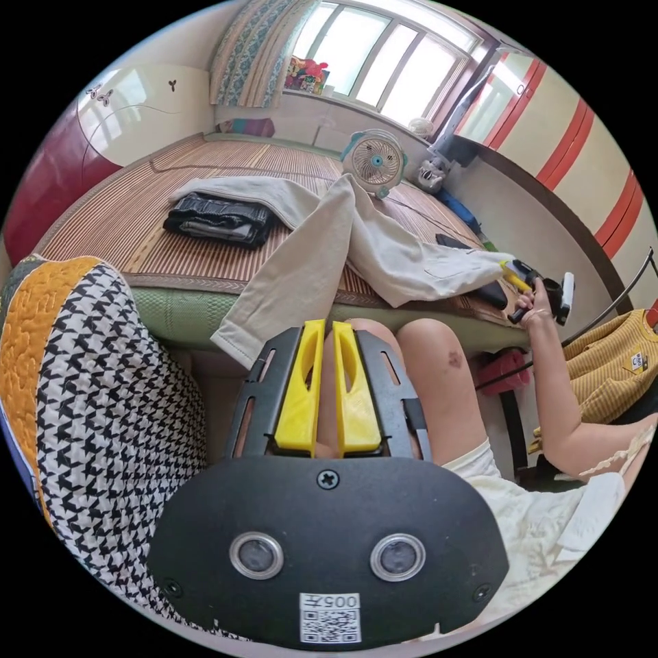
white pants visible? Return a boolean. -> true
The spot at [323, 188] is how far from the camera, in centimetres? Reply in plain English. -> The spot at [323, 188] has a depth from the camera of 68.7 cm.
Need depth of the spot at [175, 447] from the camera. Measure in centimetres. Reply in plain English. -> From the look of it, the spot at [175, 447] is 30.7 cm from the camera.
